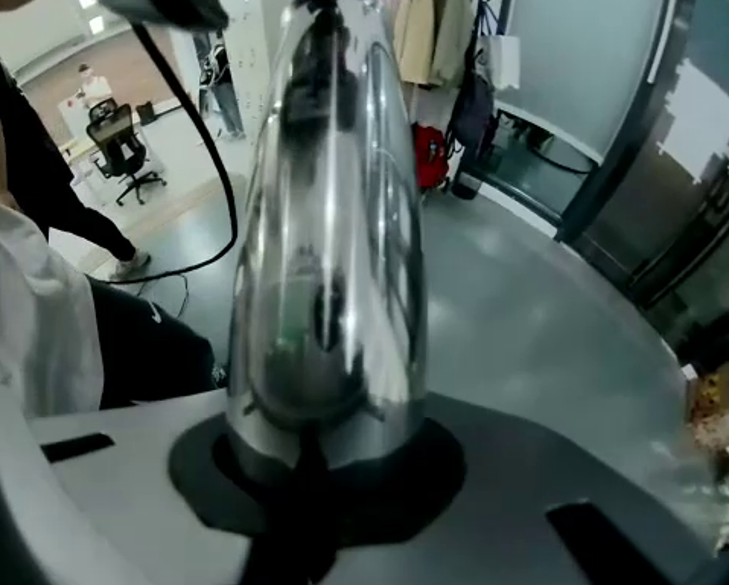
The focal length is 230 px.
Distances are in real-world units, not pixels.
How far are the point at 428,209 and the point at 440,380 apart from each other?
3.651 ft

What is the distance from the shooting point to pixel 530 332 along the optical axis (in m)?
1.13

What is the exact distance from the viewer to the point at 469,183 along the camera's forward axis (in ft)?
5.72

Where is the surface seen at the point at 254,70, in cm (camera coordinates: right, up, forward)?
(-92.7, 200.8, 137.0)

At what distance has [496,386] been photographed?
977 millimetres

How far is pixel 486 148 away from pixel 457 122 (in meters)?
0.83

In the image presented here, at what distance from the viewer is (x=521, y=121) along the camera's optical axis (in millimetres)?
1250

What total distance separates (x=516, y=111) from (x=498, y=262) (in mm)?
1073

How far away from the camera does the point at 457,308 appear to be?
1157 mm

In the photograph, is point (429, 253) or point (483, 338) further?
point (429, 253)

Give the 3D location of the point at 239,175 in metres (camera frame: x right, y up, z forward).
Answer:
(-1.186, 1.118, 1.836)

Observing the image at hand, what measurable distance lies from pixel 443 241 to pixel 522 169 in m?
0.97

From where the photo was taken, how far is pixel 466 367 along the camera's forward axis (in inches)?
39.69

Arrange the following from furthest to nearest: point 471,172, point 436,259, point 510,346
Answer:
point 471,172
point 436,259
point 510,346

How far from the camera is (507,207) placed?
65.32 inches

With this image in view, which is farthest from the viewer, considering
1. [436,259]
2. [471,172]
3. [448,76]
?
[471,172]

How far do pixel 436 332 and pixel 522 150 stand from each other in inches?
59.91

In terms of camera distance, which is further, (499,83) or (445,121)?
(445,121)

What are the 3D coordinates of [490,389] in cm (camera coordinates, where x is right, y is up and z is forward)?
(56.5, -43.3, 96.7)

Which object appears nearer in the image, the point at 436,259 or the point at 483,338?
the point at 483,338

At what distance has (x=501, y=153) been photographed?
1.51 metres

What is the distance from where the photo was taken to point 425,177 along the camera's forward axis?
133.8 cm

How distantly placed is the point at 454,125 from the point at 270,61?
161.1 cm
